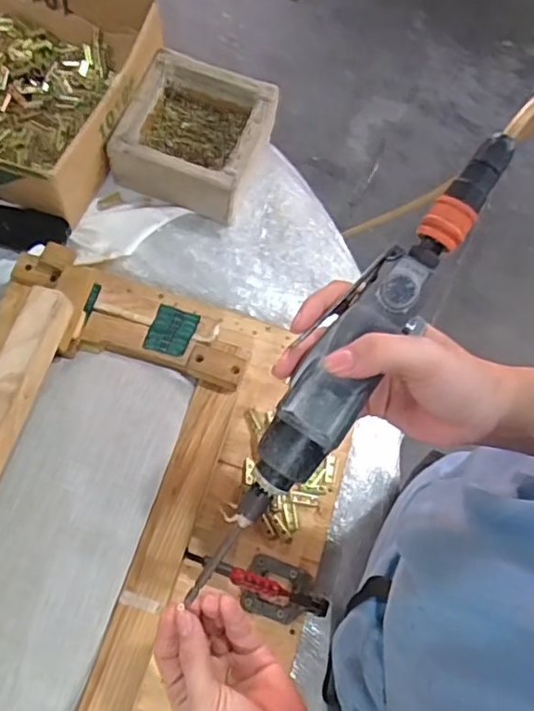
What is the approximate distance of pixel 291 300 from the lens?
73.5 centimetres

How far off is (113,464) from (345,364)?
0.311 metres

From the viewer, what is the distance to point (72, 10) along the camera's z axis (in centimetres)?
80.5

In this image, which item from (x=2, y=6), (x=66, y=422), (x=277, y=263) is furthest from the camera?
(x=2, y=6)

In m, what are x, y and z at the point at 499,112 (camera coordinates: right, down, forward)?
(0.722, -0.762, 1.900)

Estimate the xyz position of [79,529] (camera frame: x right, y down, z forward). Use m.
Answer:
(-0.179, 0.166, 0.533)

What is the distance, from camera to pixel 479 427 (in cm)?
39.1

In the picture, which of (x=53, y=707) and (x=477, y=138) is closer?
(x=53, y=707)

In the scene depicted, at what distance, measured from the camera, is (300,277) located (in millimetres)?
745

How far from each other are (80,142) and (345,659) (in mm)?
624

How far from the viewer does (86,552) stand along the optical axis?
0.529 meters

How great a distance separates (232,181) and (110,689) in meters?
0.550

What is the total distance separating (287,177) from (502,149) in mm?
472

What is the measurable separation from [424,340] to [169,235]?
46.5 centimetres

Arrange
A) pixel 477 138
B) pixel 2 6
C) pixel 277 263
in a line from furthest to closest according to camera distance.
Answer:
1. pixel 477 138
2. pixel 2 6
3. pixel 277 263

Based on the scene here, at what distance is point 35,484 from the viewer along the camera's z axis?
54.3cm

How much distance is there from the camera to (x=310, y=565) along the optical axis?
608 millimetres

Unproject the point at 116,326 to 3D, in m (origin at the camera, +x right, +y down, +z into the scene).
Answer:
(-0.169, -0.032, 0.635)

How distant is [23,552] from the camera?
1.735 feet

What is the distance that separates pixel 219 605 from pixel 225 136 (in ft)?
1.997

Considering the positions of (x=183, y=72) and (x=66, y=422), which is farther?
(x=183, y=72)

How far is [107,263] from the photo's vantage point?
0.713 metres

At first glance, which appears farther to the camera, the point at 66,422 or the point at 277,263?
the point at 277,263
